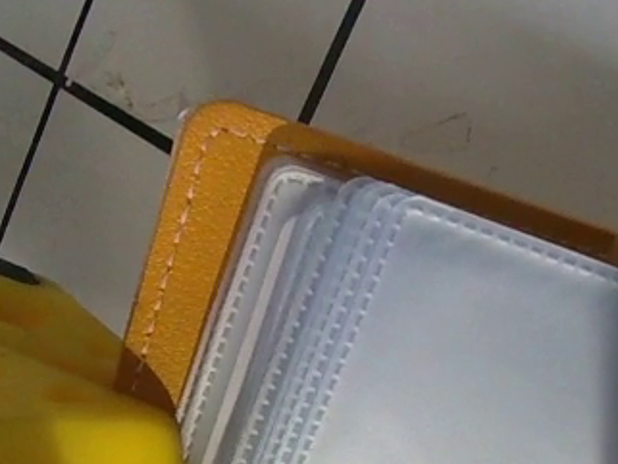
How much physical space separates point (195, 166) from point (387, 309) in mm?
30

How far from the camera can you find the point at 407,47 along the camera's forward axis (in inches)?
6.29

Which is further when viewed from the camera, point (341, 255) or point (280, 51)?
point (280, 51)

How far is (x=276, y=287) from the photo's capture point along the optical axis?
0.093 meters

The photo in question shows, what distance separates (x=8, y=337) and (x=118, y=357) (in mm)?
15

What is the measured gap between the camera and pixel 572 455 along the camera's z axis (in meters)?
0.093

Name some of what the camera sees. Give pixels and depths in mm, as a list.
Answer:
- card holder (230,168): 96 mm

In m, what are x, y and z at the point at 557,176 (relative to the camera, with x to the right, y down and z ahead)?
(0.044, -0.010, 0.134)

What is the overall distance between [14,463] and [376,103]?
10.5cm

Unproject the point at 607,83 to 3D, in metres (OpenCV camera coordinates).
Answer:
(0.051, -0.025, 0.132)

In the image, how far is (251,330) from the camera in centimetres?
9.4

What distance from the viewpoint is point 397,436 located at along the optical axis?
9.5 centimetres

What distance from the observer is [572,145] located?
0.437 feet

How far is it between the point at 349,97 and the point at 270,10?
36 mm

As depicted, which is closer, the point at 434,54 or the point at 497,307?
the point at 497,307

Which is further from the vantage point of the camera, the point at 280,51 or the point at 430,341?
the point at 280,51

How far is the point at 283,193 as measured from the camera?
0.094 meters

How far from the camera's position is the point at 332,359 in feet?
0.304
